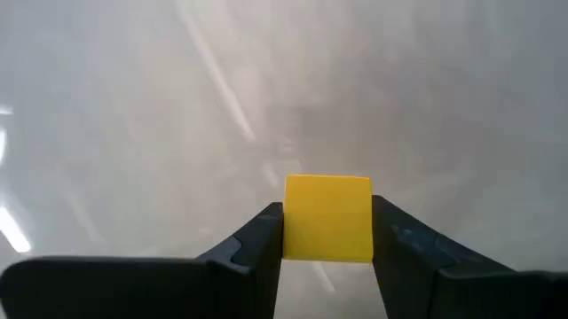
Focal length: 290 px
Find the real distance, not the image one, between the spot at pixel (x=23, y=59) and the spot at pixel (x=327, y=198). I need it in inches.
8.1 inches
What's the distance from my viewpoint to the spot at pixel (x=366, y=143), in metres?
0.147 metres
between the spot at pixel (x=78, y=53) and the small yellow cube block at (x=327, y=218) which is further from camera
the spot at pixel (x=78, y=53)
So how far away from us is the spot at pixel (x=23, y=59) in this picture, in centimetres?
17.4 centimetres
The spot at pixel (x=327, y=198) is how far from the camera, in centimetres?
9.4 centimetres
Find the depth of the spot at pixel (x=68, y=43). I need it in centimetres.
16.5 centimetres
